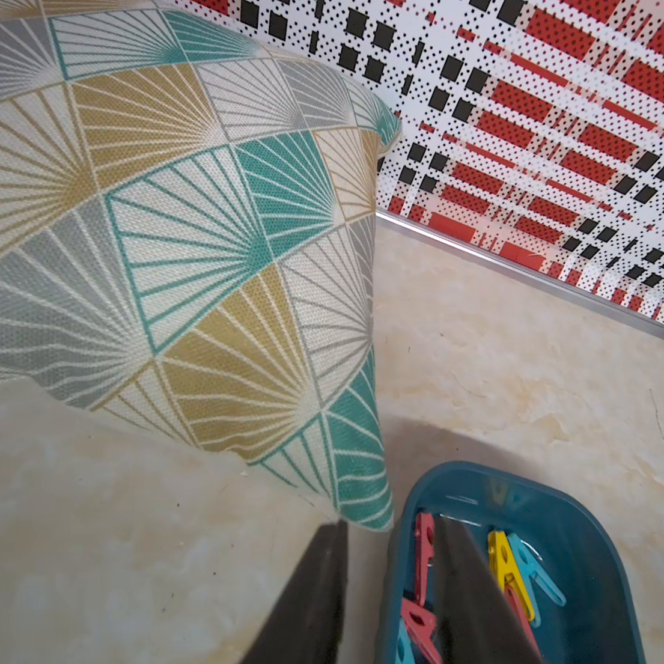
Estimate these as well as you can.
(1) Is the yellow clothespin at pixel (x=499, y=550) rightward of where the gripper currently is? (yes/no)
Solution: yes
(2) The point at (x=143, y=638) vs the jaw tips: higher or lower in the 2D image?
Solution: lower
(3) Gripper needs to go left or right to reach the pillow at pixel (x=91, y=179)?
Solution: left
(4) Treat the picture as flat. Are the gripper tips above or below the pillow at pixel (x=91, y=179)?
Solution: below
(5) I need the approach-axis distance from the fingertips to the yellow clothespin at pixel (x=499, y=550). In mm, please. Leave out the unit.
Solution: 141
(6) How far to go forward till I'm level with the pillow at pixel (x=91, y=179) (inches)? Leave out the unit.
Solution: 5.2
